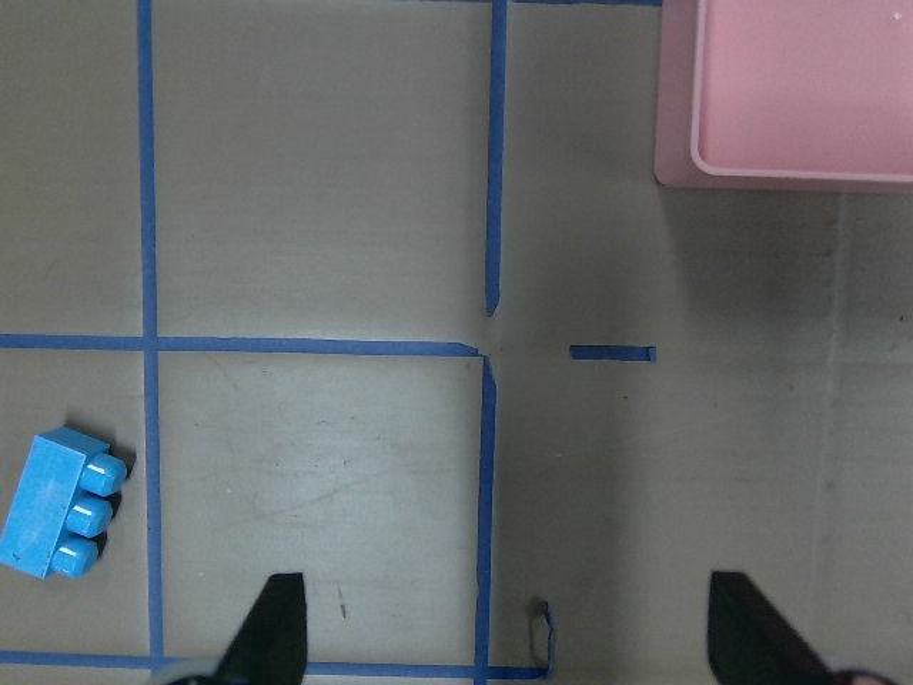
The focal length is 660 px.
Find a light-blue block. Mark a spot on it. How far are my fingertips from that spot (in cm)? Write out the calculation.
Where the fingertips would meet: at (511, 582), depth ≈ 16.0 cm
Light-blue block: at (59, 510), depth ≈ 44.9 cm
Forward = object depth - fingertip depth = 44.9 - 16.0 = 28.9 cm
Right of the fingertips ≈ -28.5 cm
Down from the fingertips ≈ 5.5 cm
Distance = √(forward² + right² + down²) = √(28.9² + (-28.5)² + 5.5²) = 41.0 cm
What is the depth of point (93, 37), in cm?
45.0
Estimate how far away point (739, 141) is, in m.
0.447
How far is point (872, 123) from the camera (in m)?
0.445
